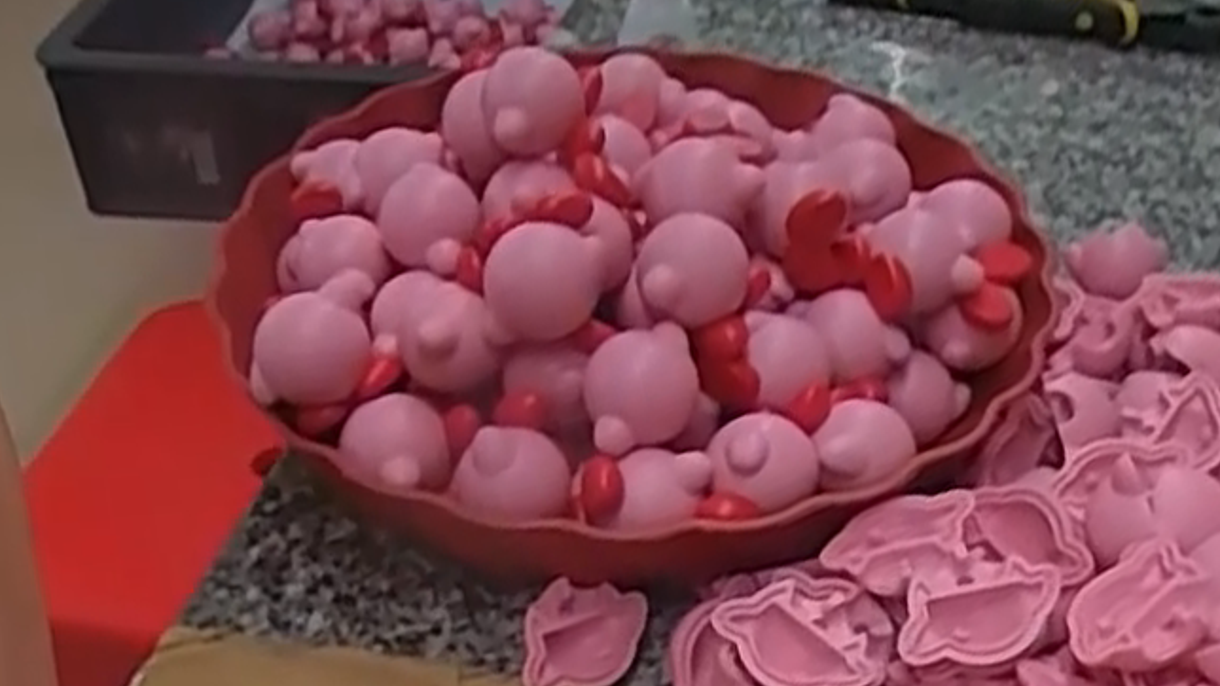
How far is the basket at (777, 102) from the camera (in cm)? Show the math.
Opposite edges: (211, 308), (1053, 308)
Actual size ≈ 25.3 cm
Size in pixels = 1053 − 211 = 842 px
Focal length ≈ 1370 px
Distance = focal length × actual size / size in pixels = 1370 × 25.3 / 842 = 41.2 cm
